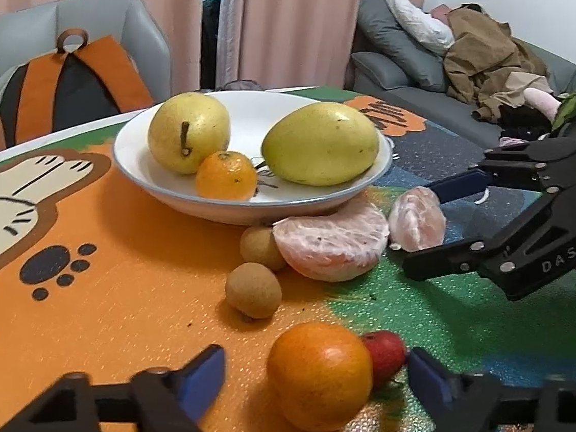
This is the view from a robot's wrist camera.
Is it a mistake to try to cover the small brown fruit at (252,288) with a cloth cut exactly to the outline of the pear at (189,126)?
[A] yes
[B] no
[B]
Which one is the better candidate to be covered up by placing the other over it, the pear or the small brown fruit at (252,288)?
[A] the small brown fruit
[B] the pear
[A]
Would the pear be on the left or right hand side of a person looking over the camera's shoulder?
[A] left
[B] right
[A]
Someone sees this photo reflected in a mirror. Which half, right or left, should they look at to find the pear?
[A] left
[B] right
[B]
